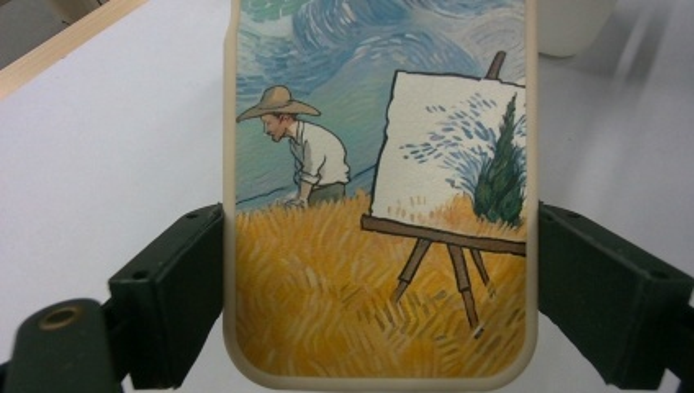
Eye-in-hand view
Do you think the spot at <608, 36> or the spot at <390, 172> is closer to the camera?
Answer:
the spot at <390, 172>
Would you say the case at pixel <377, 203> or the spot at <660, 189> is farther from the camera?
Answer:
the spot at <660, 189>
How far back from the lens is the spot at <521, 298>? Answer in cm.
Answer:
~8.1 cm
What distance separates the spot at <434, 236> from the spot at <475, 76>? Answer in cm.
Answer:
~3.8 cm
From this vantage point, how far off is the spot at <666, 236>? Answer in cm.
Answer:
~17.5 cm
